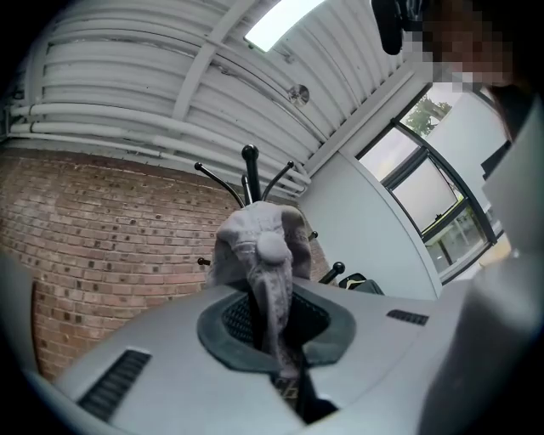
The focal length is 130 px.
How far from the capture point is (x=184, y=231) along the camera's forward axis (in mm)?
782

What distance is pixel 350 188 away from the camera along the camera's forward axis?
152.0 centimetres

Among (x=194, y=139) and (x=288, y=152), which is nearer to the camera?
(x=194, y=139)

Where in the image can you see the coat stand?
(250, 166)

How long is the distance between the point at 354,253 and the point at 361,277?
0.990 feet

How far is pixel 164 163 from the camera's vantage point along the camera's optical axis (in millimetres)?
930

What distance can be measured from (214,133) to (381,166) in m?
2.172

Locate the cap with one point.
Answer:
(260, 246)

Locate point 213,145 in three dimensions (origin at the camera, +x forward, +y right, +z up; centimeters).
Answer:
(111.3, -56.6, 69.7)

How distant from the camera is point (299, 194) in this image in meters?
1.968

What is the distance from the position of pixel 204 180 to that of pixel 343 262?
1.882 m

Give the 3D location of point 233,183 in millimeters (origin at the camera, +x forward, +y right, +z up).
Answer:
(1429, -438, 385)

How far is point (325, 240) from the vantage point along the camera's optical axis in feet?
5.630

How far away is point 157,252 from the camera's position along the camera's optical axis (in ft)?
1.948

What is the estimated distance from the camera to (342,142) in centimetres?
156.4

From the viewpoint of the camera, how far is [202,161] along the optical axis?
1076 mm

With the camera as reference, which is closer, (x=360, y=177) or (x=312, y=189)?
(x=360, y=177)

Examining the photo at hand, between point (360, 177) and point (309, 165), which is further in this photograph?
point (309, 165)

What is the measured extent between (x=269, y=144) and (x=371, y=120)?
156.6 centimetres
